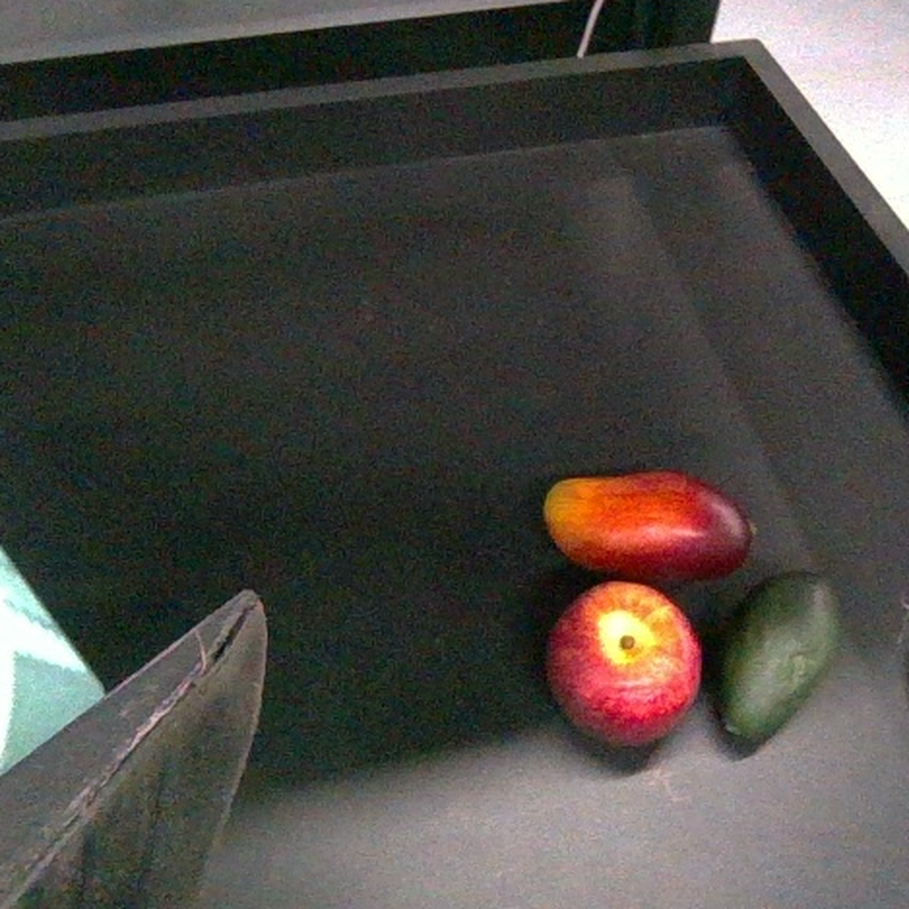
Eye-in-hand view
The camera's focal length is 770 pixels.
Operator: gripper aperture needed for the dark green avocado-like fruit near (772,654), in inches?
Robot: 2.1 in
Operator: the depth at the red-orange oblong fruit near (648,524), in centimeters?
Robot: 45.3 cm
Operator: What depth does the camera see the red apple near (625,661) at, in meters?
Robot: 0.387 m
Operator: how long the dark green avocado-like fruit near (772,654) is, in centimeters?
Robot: 9.8 cm
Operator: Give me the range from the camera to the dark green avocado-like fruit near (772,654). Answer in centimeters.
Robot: 40.6 cm
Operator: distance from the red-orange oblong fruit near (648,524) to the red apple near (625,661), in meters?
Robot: 0.094 m
